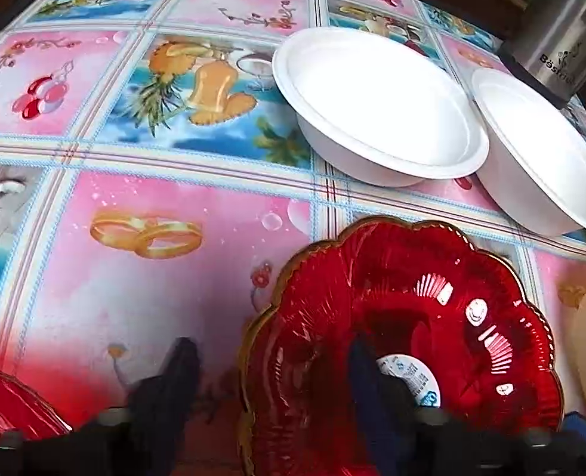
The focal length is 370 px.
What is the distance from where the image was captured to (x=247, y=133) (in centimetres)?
20.8

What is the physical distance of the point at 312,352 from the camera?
149 millimetres

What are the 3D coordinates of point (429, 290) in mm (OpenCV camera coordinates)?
(69, 26, 176)

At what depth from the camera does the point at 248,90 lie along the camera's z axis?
0.23m

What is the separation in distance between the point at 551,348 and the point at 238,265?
0.551ft

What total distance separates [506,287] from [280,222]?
12.3 centimetres

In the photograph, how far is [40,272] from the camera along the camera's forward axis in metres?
0.14

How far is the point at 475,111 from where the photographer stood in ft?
0.66

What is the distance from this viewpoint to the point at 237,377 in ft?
0.46

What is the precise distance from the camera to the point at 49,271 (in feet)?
0.46

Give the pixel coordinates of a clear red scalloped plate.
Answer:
(408, 365)

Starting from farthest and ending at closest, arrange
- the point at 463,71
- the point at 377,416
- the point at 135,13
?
1. the point at 463,71
2. the point at 135,13
3. the point at 377,416

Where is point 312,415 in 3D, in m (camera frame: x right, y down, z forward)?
(0.009, 0.073, 0.139)

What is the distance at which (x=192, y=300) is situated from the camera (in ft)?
0.50

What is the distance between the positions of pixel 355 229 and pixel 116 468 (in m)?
0.13

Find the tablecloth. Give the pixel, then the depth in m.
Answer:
(146, 241), 0.159 m

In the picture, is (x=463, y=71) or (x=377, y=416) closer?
(x=377, y=416)

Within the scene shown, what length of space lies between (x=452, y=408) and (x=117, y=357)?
155mm

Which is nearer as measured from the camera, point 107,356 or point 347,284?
point 107,356
